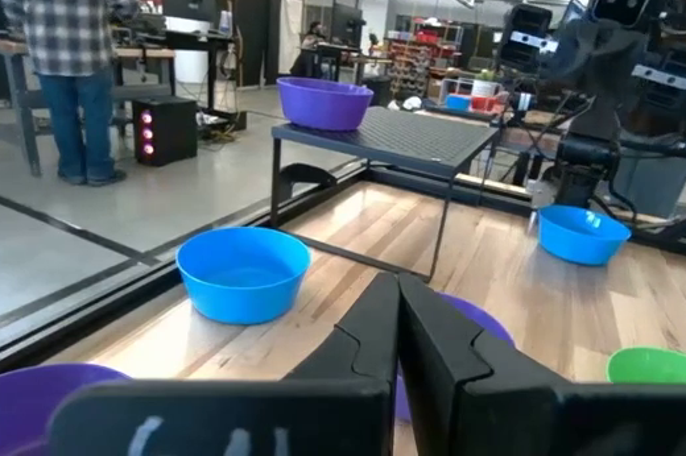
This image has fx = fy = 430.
Query: If we cropped this photo down to only its right half, would the part of the green bowl at pixel (640, 364) still be in it?
Result: Yes.
Query: If you had to point to where the green bowl at pixel (640, 364) is, would you point left or right of centre?
Result: Right.
